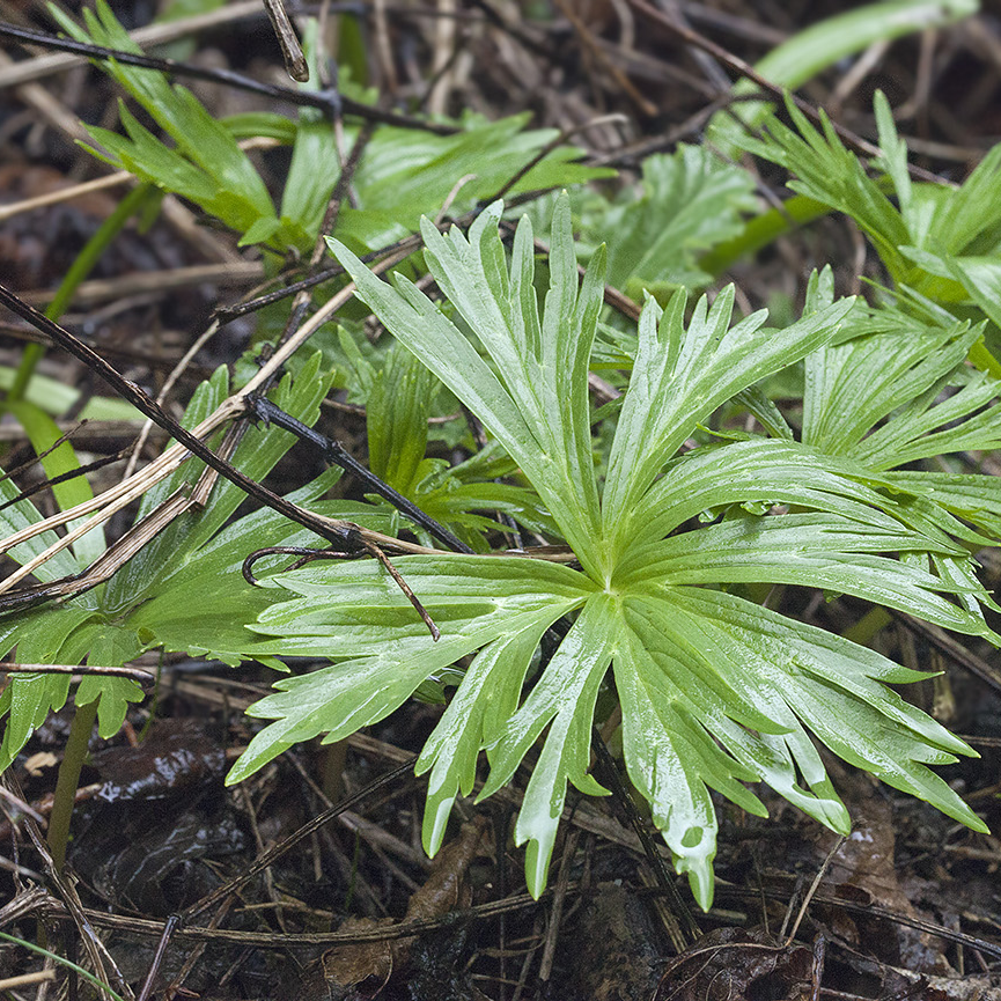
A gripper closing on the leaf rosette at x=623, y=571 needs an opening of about 112 mm.
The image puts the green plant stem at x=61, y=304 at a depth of 252 mm.
